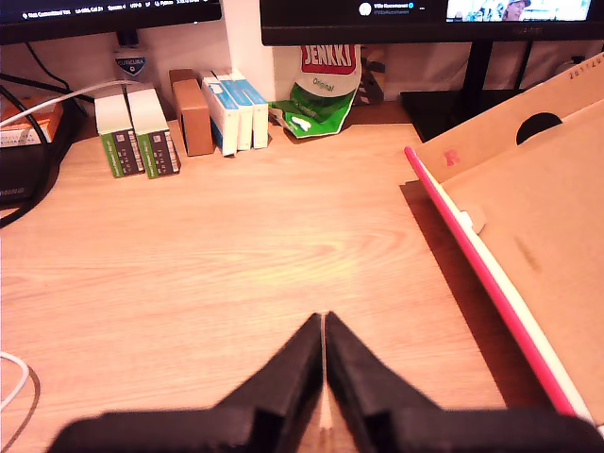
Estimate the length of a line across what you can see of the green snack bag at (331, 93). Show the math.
Physical span: about 8.1 cm
Opposite edges: (298, 75), (351, 104)
Span in pixels = sqrt((351 - 298)^2 + (104 - 75)^2) = 60 px
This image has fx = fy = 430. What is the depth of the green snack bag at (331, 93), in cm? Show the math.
Depth = focal length * physical span / span in pixels = 430 * 8.1 / 60 = 58.0 cm
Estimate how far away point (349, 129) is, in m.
0.541
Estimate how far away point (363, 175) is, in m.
0.448
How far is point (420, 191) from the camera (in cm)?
42.1
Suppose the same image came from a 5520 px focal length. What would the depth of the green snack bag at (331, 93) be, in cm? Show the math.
Depth = focal length * physical span / span in pixels = 5520 * 8.1 / 60 = 745.2 cm
